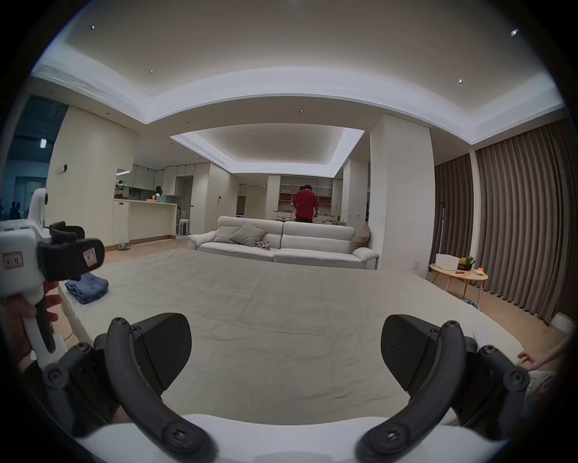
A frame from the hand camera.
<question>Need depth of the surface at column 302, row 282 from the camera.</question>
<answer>It's roughly 87 cm from the lens.</answer>
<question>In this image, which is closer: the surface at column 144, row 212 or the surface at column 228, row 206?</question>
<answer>I'd say the surface at column 144, row 212.</answer>
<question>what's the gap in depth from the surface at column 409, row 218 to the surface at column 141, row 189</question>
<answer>269 cm, approximately.</answer>
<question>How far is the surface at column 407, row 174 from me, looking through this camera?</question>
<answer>About 178 cm.</answer>
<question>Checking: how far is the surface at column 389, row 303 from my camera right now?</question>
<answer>I'd say 64 cm.</answer>
